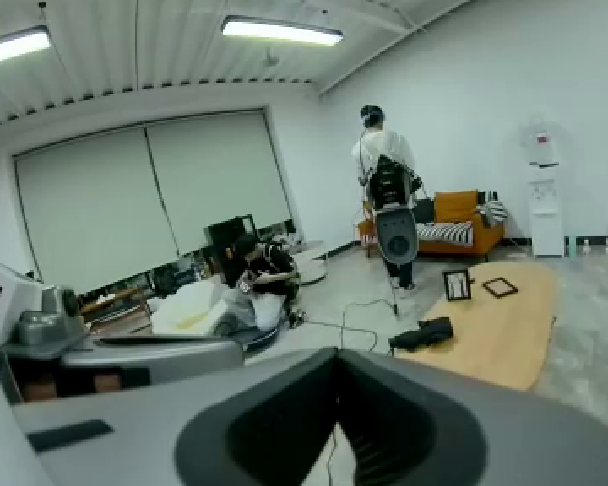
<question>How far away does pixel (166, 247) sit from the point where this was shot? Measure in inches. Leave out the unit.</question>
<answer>119.0</answer>
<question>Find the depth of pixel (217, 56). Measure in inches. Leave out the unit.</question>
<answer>92.9</answer>
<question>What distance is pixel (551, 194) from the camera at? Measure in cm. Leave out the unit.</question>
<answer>152.6</answer>
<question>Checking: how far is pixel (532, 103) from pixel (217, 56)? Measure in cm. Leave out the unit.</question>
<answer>322.2</answer>
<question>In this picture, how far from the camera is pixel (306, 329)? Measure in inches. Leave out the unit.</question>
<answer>81.6</answer>
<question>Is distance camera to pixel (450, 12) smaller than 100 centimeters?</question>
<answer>no</answer>
